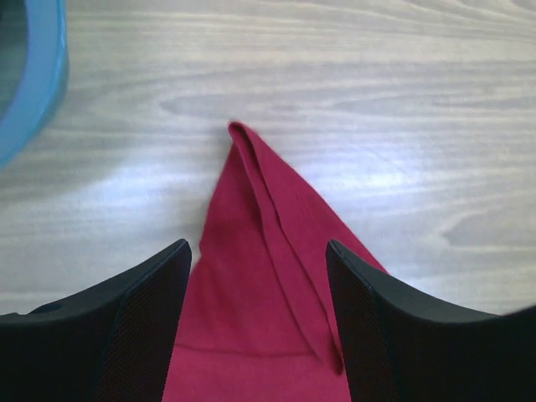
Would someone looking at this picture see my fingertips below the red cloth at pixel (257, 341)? nope
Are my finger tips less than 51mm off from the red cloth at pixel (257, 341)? nope
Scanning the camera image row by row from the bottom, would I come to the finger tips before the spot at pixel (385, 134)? yep
